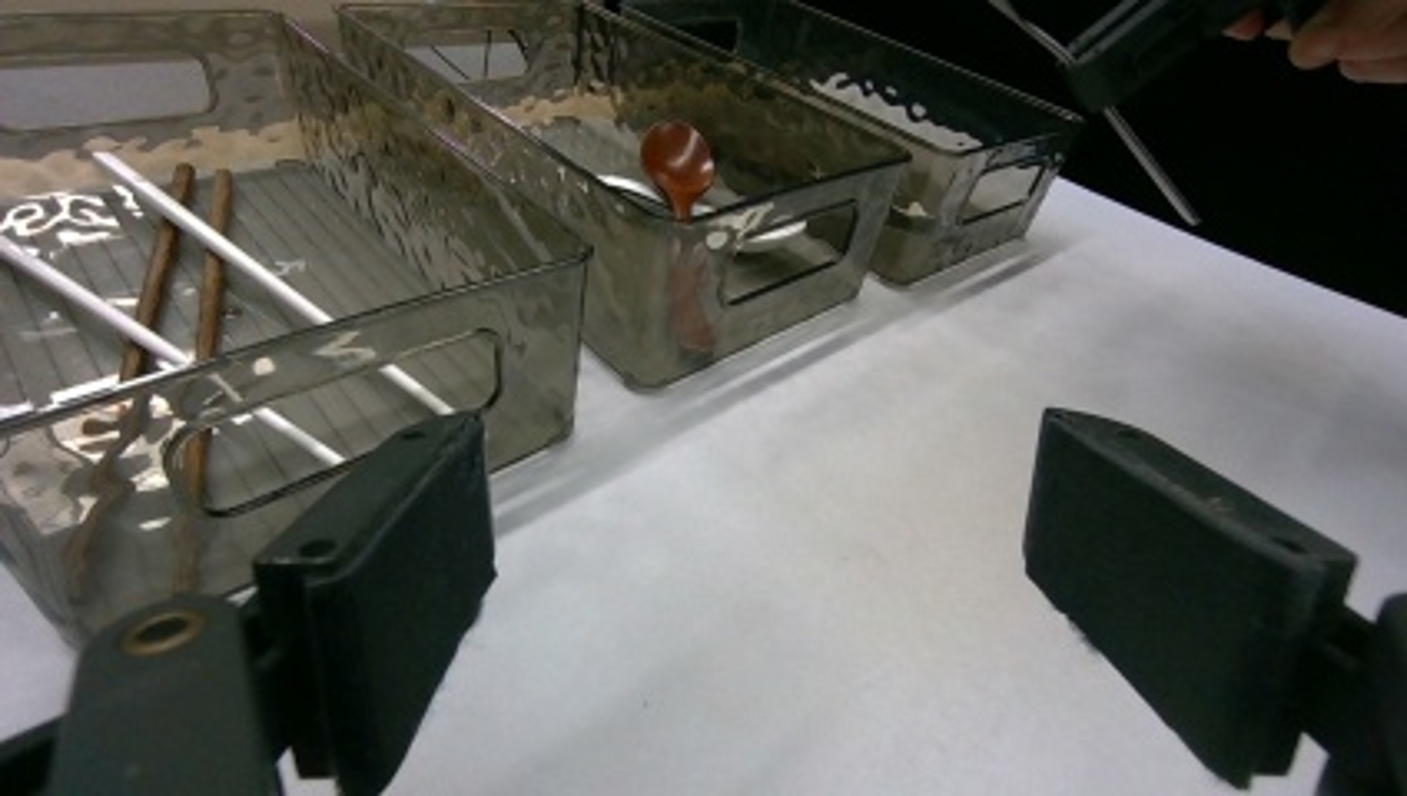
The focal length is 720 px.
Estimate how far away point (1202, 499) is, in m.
0.075
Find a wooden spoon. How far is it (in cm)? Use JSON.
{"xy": [675, 157], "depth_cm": 38.3}
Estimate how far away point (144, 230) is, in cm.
31.6
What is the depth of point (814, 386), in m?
0.311
